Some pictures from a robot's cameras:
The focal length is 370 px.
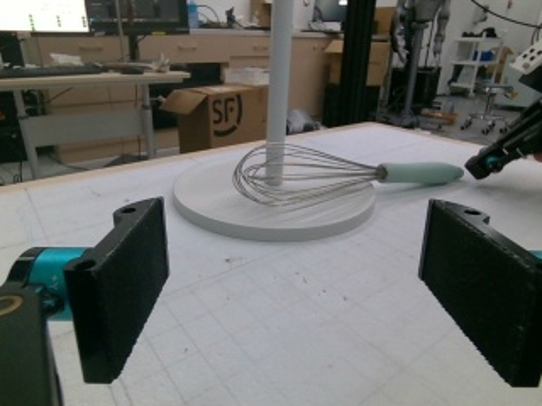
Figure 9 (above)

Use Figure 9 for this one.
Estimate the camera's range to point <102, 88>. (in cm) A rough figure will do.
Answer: 222cm
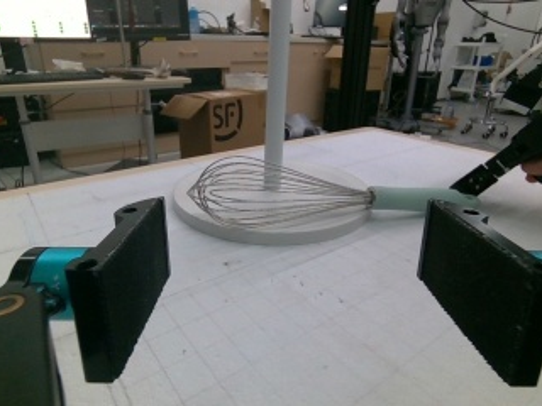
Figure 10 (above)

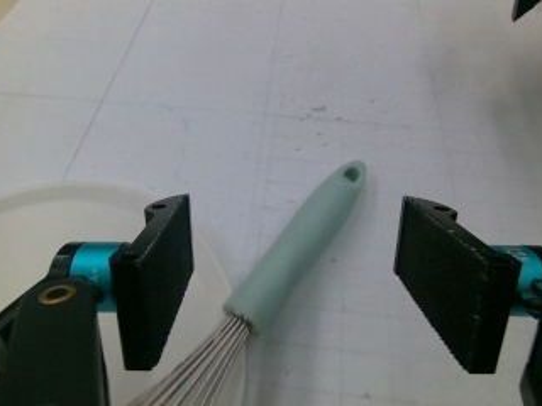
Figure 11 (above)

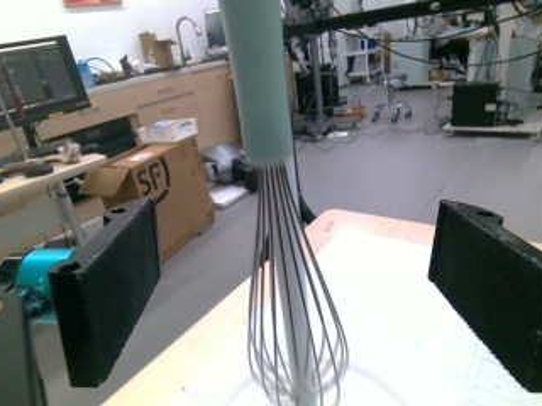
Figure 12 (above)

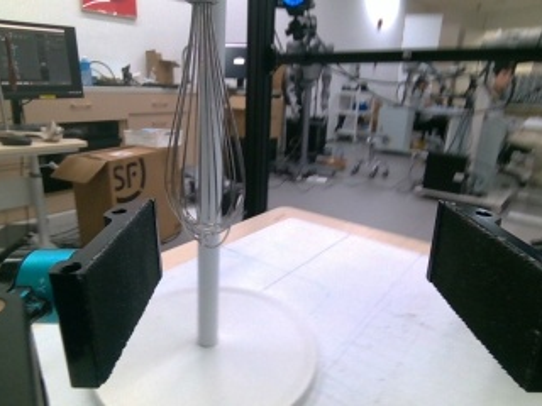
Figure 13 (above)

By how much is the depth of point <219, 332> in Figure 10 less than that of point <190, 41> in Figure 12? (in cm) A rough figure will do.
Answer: 309cm
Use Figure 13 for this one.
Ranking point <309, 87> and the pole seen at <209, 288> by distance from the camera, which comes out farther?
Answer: point <309, 87>
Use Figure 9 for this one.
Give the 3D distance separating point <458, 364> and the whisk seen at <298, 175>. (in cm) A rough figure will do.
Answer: 26cm
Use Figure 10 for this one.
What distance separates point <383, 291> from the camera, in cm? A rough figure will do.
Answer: 25cm
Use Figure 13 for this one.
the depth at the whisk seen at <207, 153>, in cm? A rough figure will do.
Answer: 29cm
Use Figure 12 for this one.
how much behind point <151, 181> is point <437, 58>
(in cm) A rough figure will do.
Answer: 266cm
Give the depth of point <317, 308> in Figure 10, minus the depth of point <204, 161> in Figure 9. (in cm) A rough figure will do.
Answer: -22cm
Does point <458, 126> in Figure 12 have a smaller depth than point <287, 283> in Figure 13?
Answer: no
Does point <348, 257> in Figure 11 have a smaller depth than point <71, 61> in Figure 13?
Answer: yes
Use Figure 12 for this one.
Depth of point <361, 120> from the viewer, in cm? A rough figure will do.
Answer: 375cm
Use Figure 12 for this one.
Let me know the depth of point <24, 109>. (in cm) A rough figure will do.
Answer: 151cm
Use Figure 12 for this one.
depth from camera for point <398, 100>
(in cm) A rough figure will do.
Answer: 421cm
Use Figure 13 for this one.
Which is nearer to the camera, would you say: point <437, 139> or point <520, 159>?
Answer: point <520, 159>
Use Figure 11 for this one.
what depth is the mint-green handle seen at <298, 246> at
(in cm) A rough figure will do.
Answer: 19cm
